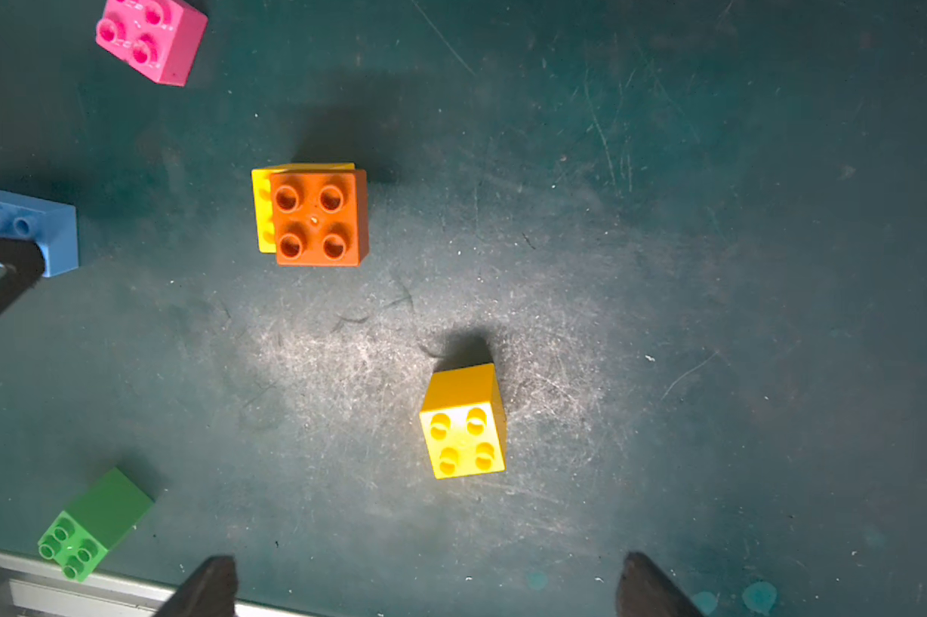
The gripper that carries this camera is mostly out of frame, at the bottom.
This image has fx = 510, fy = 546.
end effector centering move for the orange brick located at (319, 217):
35 mm to the left, then 30 mm up
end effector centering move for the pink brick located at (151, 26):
111 mm to the left, then 89 mm up
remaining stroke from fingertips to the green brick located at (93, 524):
135 mm
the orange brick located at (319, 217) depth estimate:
186 mm
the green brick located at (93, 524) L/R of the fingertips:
left
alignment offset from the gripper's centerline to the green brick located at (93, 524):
177 mm to the left, then 140 mm down
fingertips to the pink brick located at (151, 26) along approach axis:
174 mm
